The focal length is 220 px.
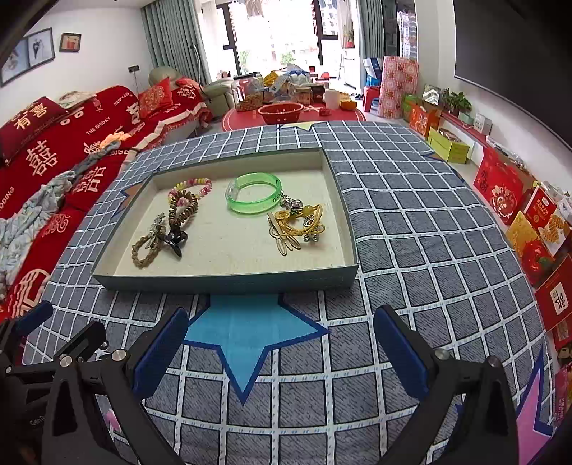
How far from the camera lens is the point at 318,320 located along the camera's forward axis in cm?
16.9

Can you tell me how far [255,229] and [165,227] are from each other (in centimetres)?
12.5

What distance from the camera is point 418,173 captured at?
308 millimetres

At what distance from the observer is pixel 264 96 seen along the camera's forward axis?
1.15 m

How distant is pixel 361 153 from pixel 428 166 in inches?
5.07

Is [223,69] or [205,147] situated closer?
[205,147]

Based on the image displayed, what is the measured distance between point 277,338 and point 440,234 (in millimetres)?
216

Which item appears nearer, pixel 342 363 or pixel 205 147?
pixel 342 363

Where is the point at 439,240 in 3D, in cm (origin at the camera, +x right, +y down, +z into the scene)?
(17.9, 0.6, 21.3)

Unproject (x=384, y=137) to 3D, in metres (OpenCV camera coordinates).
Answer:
(0.213, -0.208, 0.413)

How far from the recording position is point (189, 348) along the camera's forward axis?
158 millimetres

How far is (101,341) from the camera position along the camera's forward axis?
10.4cm

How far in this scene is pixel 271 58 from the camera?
3.41 meters

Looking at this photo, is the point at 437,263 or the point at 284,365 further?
the point at 437,263

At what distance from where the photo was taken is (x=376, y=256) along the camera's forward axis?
8.16 inches

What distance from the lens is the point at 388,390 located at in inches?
4.74

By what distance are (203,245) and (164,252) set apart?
0.05 meters

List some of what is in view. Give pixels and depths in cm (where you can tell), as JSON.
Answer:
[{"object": "smooth translucent green bangle", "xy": [254, 193]}, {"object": "checked cloth", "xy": [411, 229], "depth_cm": 22.8}, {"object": "shallow tray", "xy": [228, 282], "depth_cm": 17.5}]
